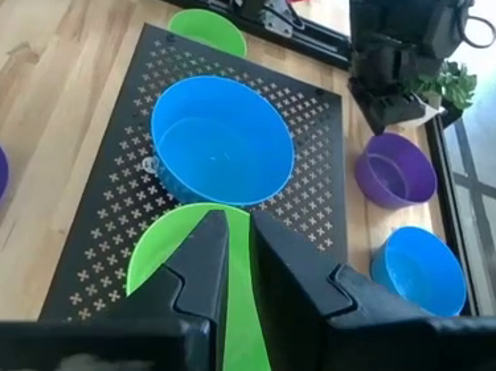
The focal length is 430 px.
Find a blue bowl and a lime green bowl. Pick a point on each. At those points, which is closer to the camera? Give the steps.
Blue bowl: pixel (218, 130), depth ~ 37.7 cm
Lime green bowl: pixel (199, 24), depth ~ 65.4 cm
Depths: 37.7 < 65.4
Closer: blue bowl
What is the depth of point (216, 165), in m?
0.36
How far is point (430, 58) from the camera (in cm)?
51.0
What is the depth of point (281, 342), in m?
0.08
